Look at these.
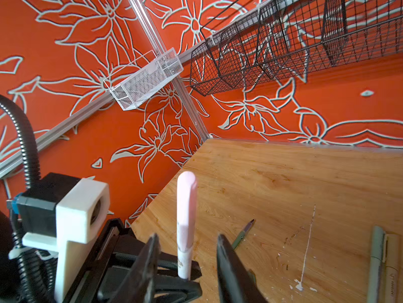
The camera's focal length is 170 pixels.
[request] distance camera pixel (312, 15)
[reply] about 38.7 cm
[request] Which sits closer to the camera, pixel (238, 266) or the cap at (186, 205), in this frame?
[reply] pixel (238, 266)
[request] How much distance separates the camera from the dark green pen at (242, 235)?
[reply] about 44.1 cm
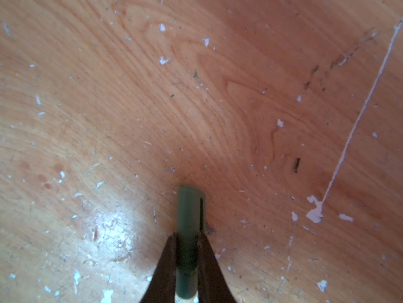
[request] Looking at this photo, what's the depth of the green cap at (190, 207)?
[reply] about 9.5 cm
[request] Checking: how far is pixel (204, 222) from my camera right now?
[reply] about 10.2 cm
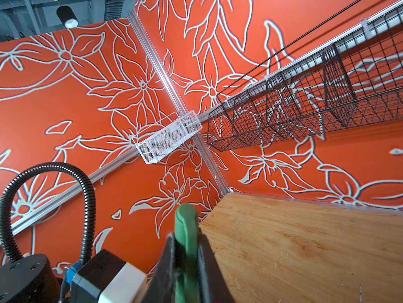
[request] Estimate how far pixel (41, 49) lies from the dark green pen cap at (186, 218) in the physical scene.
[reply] about 83.6 cm
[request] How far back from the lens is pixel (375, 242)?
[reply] about 40.8 cm
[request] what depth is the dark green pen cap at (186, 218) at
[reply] about 8.7 cm
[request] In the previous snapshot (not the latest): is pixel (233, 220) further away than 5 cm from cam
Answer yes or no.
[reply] yes
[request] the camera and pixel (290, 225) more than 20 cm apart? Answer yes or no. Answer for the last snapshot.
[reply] yes
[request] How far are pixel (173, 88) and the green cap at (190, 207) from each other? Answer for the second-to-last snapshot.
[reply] about 6.5 cm
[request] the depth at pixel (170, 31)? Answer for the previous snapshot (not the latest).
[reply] about 9.7 cm
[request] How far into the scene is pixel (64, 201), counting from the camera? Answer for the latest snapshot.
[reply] about 54.0 cm
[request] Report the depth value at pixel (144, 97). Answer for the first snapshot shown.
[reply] about 58.7 cm
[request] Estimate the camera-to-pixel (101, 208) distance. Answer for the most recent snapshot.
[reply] about 61.3 cm
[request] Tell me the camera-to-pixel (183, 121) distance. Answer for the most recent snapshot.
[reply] about 68.1 cm
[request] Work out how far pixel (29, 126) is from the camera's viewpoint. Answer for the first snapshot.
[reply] about 12.7 cm
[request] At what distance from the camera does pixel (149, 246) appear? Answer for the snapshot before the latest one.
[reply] about 10.1 cm
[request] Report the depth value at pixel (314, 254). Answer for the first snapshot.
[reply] about 35.8 cm
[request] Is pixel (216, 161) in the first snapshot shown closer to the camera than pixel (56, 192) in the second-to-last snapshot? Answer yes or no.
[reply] no
